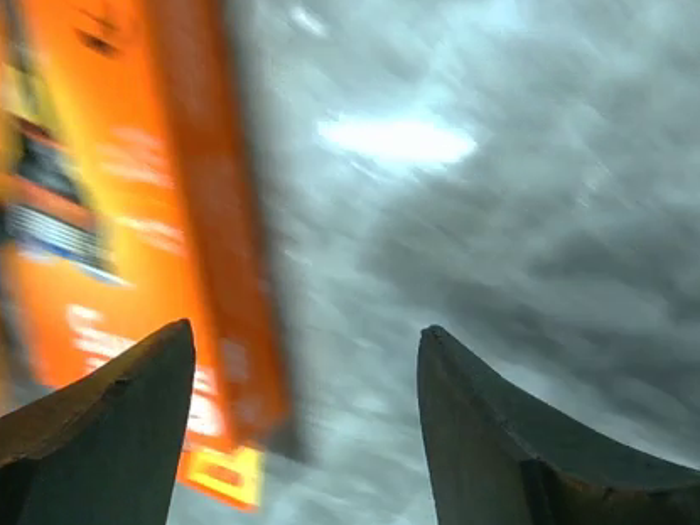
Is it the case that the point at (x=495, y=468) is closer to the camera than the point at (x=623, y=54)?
Yep
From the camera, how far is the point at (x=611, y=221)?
13.2cm
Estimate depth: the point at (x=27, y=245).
21.0cm
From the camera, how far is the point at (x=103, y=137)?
17.0cm
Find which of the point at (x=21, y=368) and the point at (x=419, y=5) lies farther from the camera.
The point at (x=21, y=368)
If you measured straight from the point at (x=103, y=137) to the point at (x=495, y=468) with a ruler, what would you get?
13.4cm
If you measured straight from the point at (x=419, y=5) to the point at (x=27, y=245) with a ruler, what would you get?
14.7cm
